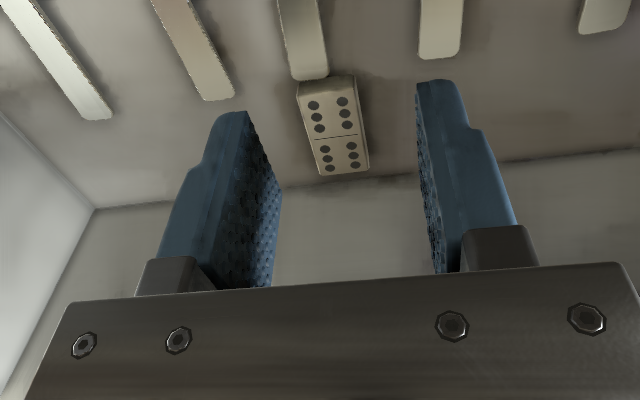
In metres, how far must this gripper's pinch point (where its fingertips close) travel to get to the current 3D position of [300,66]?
0.052

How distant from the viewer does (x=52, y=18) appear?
0.157m

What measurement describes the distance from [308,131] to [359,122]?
2.2 centimetres

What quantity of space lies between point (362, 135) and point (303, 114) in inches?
1.09

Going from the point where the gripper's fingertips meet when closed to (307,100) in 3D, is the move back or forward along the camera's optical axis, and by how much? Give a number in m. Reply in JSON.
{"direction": "forward", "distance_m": 0.037}

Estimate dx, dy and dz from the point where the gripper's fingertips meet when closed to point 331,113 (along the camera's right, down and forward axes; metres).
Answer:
(-0.002, -0.019, 0.042)

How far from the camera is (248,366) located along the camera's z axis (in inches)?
2.48

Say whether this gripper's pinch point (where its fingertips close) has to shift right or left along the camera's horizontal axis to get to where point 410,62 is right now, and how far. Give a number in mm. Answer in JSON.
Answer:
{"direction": "right", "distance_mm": 29}

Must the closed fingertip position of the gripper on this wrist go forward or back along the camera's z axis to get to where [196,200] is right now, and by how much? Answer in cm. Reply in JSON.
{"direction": "back", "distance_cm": 3.2}

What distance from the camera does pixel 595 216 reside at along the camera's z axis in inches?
6.88

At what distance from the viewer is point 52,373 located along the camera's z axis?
0.069 meters

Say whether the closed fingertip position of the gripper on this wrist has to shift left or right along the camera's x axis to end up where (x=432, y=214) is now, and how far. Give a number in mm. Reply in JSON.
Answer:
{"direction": "right", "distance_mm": 20}

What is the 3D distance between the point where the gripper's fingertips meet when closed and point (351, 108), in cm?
4.5

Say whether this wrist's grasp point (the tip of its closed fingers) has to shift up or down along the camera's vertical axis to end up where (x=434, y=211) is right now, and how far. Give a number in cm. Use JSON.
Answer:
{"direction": "down", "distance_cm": 1.9}

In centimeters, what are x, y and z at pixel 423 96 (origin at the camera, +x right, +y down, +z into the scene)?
(2.6, -2.6, 10.7)

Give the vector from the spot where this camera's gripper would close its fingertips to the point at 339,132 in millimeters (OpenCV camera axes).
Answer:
(2, -12, 49)

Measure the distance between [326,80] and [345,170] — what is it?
0.149ft

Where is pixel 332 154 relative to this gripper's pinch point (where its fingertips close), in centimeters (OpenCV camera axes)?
(-0.1, -0.4, 5.9)

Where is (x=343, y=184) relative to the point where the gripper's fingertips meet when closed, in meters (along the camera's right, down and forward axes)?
(0.006, 0.009, 0.087)

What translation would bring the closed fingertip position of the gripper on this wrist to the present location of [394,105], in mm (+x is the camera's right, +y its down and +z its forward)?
(26, -24, 51)
